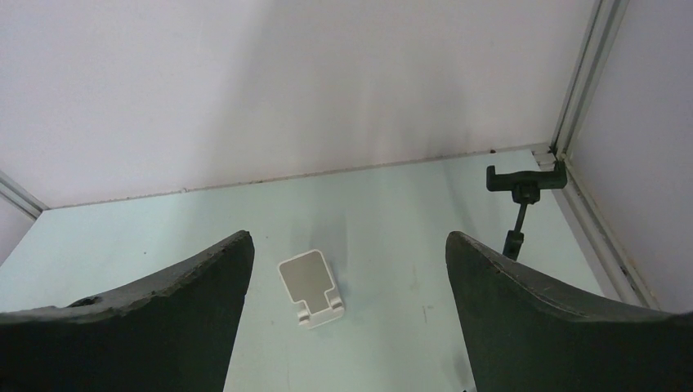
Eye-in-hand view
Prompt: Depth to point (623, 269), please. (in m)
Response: 0.533 meters from the camera.

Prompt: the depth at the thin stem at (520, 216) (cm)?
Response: 38.6 centimeters.

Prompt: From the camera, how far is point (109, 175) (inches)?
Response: Close to 30.0 inches.

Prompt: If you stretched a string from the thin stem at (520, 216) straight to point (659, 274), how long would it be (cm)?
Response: The distance is about 27.3 centimeters.

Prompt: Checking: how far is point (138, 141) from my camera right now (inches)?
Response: The camera is 27.3 inches from point (138, 141).

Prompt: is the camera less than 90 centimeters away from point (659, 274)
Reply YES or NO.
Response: YES

